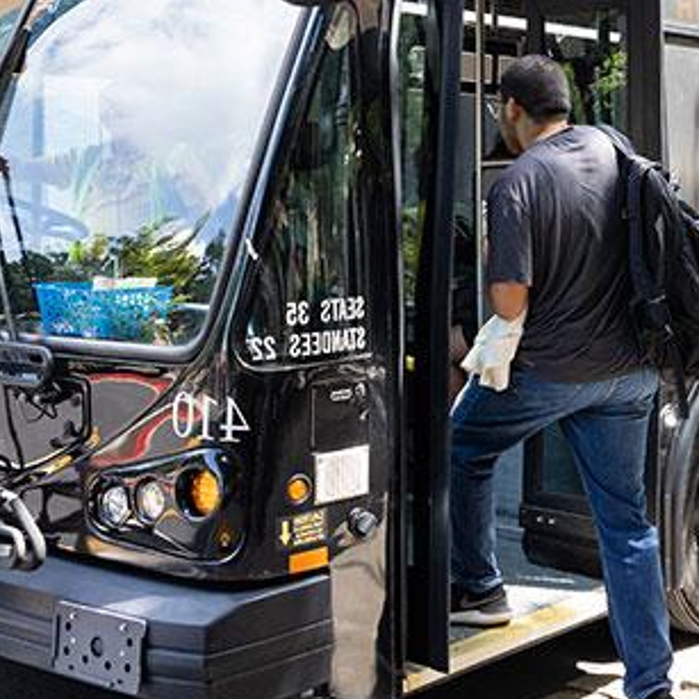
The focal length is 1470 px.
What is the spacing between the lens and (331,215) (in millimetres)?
3781

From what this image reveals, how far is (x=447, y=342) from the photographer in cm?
397

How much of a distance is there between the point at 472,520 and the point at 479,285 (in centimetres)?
114

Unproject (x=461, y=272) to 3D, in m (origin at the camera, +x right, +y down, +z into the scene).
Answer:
(0.41, -0.29, 5.47)

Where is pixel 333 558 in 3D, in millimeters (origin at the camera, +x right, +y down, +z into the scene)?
(-38, 527, 3797)

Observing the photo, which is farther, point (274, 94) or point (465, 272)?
point (465, 272)

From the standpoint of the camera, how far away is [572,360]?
4.13 meters

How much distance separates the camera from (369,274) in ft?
12.6

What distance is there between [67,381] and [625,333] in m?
1.54

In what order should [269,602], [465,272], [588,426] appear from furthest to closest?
[465,272] > [588,426] > [269,602]

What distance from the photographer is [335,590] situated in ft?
12.5

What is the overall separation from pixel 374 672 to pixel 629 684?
84cm

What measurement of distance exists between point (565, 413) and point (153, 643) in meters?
1.37

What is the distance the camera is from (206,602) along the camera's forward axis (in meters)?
3.57

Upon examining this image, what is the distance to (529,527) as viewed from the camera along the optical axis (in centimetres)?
514

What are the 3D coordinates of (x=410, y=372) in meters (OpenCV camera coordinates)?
(0.17, 0.06, 4.02)

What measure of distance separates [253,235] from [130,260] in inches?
16.7

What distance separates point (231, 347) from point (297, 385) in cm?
20

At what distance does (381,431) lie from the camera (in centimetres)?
391

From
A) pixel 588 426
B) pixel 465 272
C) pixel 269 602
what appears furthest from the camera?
pixel 465 272

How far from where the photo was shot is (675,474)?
4838 mm

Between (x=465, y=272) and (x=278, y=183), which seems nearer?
(x=278, y=183)

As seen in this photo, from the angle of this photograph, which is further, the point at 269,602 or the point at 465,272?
the point at 465,272
